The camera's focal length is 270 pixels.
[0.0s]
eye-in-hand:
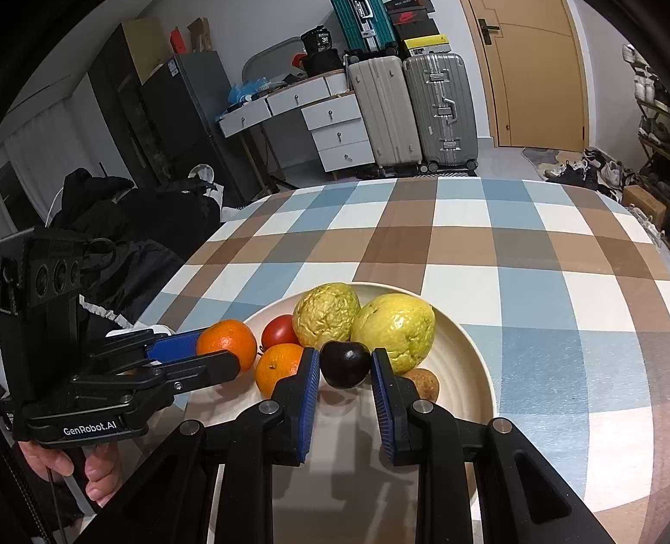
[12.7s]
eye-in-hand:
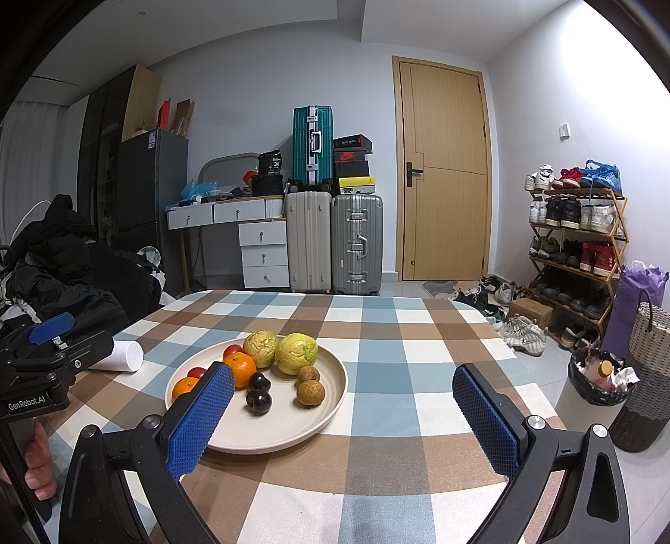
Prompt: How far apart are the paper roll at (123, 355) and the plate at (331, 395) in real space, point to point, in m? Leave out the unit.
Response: 0.284

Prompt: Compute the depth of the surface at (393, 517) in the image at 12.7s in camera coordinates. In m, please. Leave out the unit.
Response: 0.119

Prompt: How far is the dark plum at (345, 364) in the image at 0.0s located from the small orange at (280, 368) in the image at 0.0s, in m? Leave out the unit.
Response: 0.050

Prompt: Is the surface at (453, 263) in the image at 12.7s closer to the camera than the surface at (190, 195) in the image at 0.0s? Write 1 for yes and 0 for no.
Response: 0

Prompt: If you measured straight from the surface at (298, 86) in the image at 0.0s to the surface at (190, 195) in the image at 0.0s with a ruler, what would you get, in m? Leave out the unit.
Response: 1.138

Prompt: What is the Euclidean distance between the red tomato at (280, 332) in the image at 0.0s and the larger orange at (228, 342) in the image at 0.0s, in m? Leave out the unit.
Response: 0.041

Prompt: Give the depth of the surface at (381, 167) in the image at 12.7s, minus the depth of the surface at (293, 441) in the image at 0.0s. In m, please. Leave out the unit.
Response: 2.104

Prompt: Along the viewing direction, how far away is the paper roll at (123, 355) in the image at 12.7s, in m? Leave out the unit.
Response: 0.260

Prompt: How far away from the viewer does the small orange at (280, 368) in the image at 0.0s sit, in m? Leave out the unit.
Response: 0.147

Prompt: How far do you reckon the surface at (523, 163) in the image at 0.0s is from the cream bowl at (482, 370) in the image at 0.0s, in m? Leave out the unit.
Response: 1.880

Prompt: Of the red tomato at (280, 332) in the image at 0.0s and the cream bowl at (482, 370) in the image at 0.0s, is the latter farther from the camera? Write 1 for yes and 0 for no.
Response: 0

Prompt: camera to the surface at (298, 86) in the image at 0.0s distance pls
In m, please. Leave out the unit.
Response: 1.338

